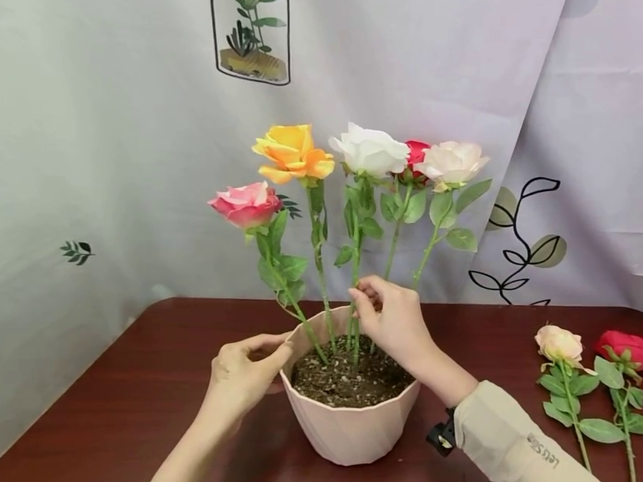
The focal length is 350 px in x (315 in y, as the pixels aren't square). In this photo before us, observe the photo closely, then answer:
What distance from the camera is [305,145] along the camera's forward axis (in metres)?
0.40

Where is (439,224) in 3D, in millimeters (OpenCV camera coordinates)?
(145, -22, 419)

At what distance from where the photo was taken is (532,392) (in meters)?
0.48

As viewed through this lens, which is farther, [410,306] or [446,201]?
[446,201]

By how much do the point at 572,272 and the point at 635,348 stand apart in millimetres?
171

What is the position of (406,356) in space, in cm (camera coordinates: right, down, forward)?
(8.4, 12.9, 34.6)

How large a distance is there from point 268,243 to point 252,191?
6.9cm

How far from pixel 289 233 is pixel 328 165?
25.0 cm

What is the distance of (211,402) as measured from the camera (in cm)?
34.9

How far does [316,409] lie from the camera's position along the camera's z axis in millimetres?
356

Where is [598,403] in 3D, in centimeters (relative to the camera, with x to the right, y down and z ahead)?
(40.7, 26.9, 45.4)

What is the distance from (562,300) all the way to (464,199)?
434mm

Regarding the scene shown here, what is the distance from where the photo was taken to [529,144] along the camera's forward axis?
0.49 m

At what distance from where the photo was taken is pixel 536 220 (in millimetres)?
568

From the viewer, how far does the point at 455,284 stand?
66.4cm

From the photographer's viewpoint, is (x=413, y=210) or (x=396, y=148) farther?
(x=413, y=210)

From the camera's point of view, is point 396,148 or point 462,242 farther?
point 462,242

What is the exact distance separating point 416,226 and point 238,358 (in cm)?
37.7

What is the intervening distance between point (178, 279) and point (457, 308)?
54.9cm

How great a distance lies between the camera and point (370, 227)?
1.404 feet

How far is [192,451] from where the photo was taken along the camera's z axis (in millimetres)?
324
